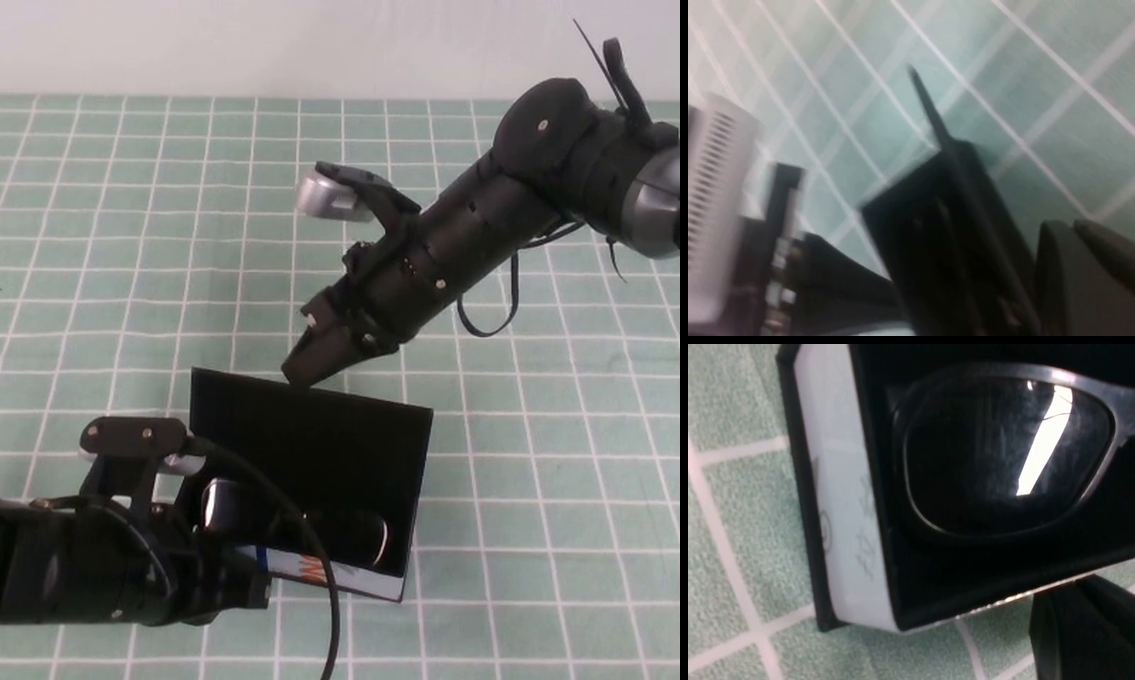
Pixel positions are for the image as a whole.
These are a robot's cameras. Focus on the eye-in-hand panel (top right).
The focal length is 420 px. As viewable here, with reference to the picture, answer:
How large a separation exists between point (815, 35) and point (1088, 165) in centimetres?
25.4

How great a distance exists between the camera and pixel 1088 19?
0.752 ft

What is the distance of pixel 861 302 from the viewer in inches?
8.72

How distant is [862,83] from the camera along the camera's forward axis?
330 millimetres

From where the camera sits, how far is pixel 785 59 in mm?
392

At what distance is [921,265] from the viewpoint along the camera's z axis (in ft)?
0.724

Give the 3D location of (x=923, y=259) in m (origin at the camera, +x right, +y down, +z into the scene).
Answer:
(0.007, 0.044, 0.223)

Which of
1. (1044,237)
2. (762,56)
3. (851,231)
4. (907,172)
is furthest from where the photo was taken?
(762,56)

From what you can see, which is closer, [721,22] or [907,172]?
[907,172]

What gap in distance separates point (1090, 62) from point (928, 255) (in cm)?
13.3

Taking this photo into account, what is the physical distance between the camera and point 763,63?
0.413m

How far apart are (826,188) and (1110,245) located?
0.906ft

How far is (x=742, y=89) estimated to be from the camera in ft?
1.421

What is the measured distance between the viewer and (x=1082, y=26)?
231 millimetres

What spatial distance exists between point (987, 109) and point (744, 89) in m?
0.276

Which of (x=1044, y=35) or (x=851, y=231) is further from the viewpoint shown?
(x=851, y=231)

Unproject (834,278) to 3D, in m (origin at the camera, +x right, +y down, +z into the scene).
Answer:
(-0.039, 0.052, 0.220)
